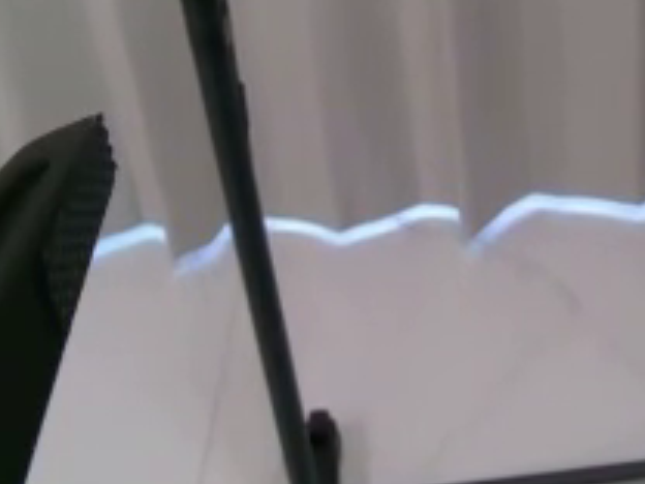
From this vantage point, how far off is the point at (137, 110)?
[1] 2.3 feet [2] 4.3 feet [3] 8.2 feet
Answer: [2]
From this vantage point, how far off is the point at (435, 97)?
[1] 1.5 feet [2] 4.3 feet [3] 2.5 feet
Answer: [2]
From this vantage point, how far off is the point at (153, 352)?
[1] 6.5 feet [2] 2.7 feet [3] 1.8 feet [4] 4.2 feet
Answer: [4]
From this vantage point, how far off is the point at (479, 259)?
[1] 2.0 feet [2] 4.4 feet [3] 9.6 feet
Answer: [2]
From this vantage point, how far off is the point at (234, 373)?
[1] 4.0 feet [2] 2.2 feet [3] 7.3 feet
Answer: [1]
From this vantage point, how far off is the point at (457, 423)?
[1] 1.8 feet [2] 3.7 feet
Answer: [2]
